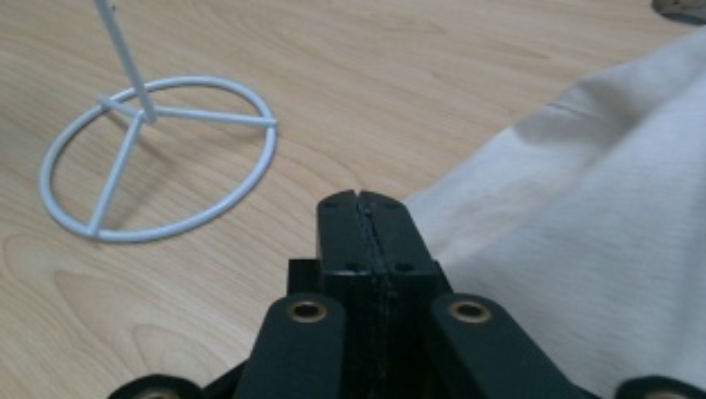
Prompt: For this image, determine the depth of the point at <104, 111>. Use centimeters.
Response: Around 31 cm.

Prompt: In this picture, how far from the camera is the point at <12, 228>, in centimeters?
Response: 24 cm, roughly.

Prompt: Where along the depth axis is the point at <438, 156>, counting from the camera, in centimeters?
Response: The camera is 27 cm from the point at <438, 156>.

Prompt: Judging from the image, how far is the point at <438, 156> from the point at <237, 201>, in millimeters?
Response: About 109 mm.

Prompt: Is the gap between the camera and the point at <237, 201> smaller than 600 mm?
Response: Yes.

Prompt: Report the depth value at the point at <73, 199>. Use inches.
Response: I'd say 10 in.

